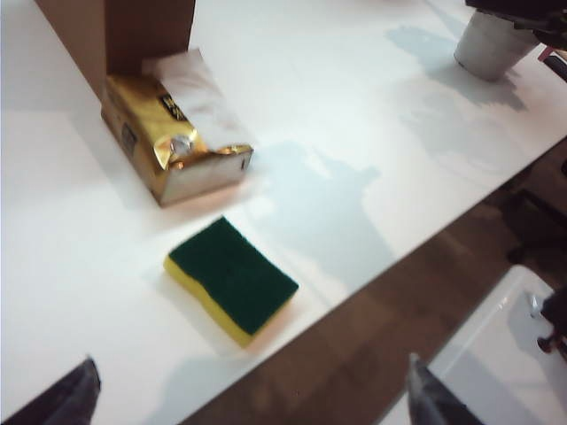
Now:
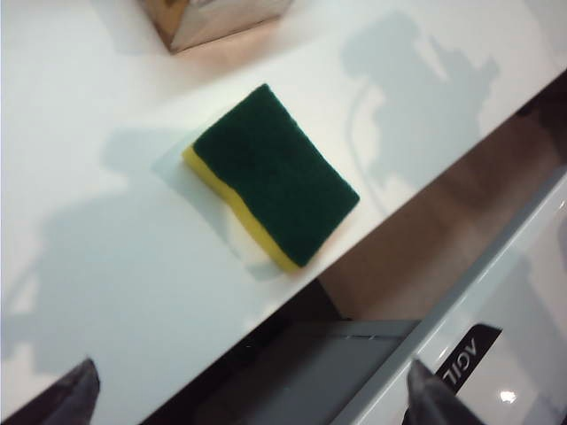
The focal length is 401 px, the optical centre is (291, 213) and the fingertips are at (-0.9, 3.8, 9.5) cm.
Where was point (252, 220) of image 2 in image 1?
[211, 302]
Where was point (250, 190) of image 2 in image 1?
[210, 282]
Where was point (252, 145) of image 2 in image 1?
[212, 253]
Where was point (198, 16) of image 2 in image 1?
[177, 181]
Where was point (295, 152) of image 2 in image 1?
[245, 257]
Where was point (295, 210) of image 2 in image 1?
[245, 293]
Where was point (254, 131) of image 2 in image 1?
[214, 244]
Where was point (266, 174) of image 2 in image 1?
[223, 271]
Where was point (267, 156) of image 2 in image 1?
[223, 259]
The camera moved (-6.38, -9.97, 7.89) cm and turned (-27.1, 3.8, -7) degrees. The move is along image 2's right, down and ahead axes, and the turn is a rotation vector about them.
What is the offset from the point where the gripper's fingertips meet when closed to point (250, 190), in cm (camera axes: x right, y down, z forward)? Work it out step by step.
Match in image 1: (210, 282)
Lens distortion: small
Corrected for the turn = (210, 282) rotated by (27.1, -3.8, 7) degrees = (182, 75)
Parallax in y = 75 - 190 = -115 px
Pixels from centre = 75 - 213 = -138 px
Depth = (focal length * move down - pixels from centre * move ahead) / parallax = (401 * (-9.97) - (-138) * 7.89) / (-115) = (-3997.97 - (-1088.82)) / (-115) = -2909.15 / (-115) = 25.3 cm
Right of the camera = (x - centre x) * depth / focal length = (250 - 291) * 25.3 / 401 = -2.6 cm
Down from the camera = (y - centre y) * depth / focal length = (190 - 213) * 25.3 / 401 = -1.5 cm
Offset = (right, down, depth) - fingertips = (-2.6, -1.5, 25.3) - (-0.9, 3.8, 9.5) = (-1.7, -5.3, 15.8) cm
Between the fingers? no
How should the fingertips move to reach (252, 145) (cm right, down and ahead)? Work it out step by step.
Match in image 1: (212, 253)
Lens distortion: small
Corrected for the turn = (212, 253) rotated by (27.1, -3.8, 7) degrees = (184, 42)
Parallax in y = 42 - 145 = -103 px
Pixels from centre = 42 - 213 = -171 px
Depth = (focal length * move down - pixels from centre * move ahead) / parallax = (401 * (-9.97) - (-171) * 7.89) / (-103) = (-3997.97 - (-1349.19)) / (-103) = -2648.78 / (-103) = 25.7 cm
Right of the camera = (x - centre x) * depth / focal length = (252 - 291) * 25.7 / 401 = -2.5 cm
Down from the camera = (y - centre y) * depth / focal length = (145 - 213) * 25.7 / 401 = -4.4 cm
Offset = (right, down, depth) - fingertips = (-2.5, -4.4, 25.7) - (-0.9, 3.8, 9.5) = (-1.6, -8.2, 16.2) cm
Between the fingers? no
